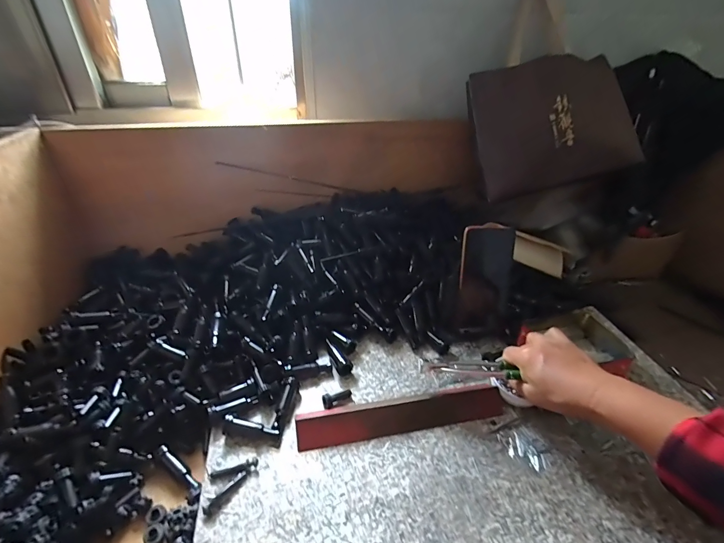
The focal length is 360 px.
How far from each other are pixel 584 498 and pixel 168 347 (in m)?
0.530

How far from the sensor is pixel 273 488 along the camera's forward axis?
15.41 inches

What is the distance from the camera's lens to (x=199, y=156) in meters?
0.646

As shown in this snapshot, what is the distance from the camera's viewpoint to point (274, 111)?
74.5 centimetres

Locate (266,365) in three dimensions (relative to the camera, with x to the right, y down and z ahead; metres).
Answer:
(-0.129, 0.127, 0.491)

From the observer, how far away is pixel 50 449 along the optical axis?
15.09 inches

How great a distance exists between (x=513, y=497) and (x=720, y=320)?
618mm

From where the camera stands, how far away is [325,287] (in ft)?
1.987

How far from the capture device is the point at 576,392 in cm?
38.0

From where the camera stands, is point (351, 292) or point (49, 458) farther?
point (351, 292)

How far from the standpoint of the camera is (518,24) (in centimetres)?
69.3

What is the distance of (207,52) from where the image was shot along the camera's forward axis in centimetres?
77.0

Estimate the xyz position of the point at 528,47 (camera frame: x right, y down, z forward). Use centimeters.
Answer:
(32.0, -43.0, 69.9)

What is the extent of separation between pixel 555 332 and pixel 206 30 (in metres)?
0.859

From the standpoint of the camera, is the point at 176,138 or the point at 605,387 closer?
the point at 605,387

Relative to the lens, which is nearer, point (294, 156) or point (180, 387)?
point (180, 387)

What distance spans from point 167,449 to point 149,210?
446 mm

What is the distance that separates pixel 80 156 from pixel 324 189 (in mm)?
413

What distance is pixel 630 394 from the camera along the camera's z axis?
363 millimetres

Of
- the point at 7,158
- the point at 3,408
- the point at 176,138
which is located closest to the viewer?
the point at 3,408

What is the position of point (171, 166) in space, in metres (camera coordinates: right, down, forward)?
(-0.343, -0.189, 0.652)

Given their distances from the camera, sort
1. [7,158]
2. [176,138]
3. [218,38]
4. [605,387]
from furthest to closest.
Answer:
[218,38]
[176,138]
[7,158]
[605,387]

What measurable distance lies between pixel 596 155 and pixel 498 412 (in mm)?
471
